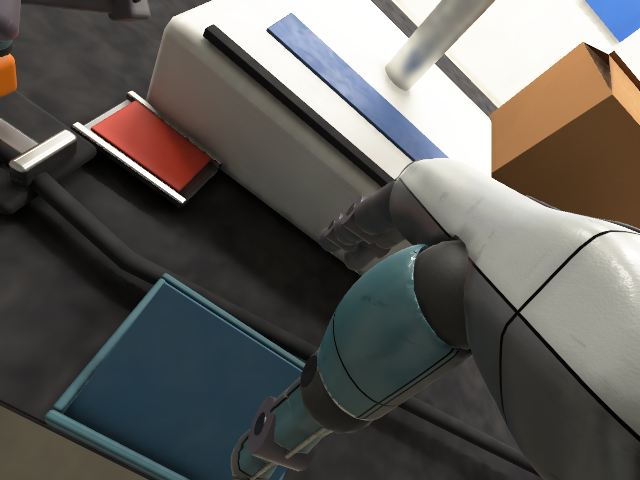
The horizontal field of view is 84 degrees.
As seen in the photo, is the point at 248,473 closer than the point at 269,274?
Yes

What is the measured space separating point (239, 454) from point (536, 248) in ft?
0.489

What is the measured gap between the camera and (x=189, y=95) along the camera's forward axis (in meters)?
0.478

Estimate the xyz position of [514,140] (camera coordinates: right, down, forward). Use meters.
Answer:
(0.639, -0.327, 1.164)

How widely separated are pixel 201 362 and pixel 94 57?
50.3cm

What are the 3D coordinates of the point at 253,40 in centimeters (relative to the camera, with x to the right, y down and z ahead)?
(-9.1, -27.4, 48.7)

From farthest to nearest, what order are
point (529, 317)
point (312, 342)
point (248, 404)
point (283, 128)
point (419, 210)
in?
point (312, 342) > point (283, 128) > point (248, 404) > point (419, 210) > point (529, 317)

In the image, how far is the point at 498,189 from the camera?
4.06 inches

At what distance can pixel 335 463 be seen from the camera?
459mm

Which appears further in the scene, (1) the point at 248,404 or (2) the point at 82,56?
(2) the point at 82,56

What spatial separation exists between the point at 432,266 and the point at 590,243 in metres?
0.035

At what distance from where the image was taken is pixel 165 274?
388 millimetres

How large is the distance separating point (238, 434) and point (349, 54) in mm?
608

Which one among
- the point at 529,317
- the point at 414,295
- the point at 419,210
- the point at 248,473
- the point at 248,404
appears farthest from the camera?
the point at 248,404

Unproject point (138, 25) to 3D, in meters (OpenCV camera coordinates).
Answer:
(-0.317, -0.374, 0.618)

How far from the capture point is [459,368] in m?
0.674

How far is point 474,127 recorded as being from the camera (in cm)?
81.8

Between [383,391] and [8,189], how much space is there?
44.4 centimetres

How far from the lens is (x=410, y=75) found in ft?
2.173

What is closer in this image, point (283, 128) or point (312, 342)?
point (283, 128)

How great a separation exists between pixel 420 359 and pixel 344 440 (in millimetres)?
453

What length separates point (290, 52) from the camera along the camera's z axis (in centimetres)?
52.5

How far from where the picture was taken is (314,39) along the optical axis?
574mm
